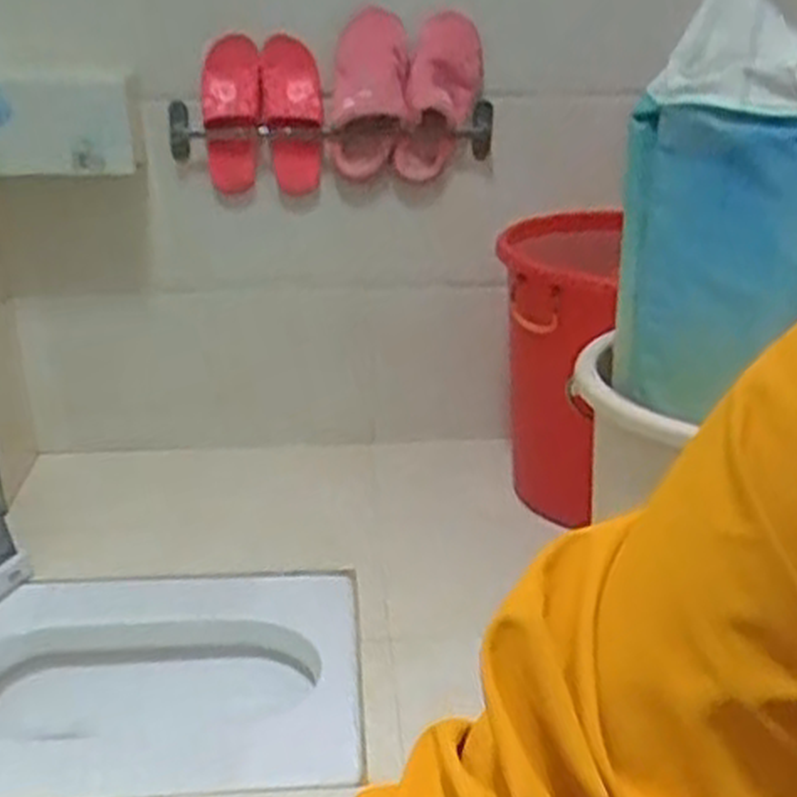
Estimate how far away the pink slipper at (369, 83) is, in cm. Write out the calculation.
Opposite edges: (371, 7), (366, 180)
Real size across the view ≈ 24.1 cm
Size in pixels = √((371 − 366)² + (180 − 7)²) = 173 px
Focal length ≈ 990 px
Depth = focal length × real size / size in pixels = 990 × 24.1 / 173 = 137.9 cm
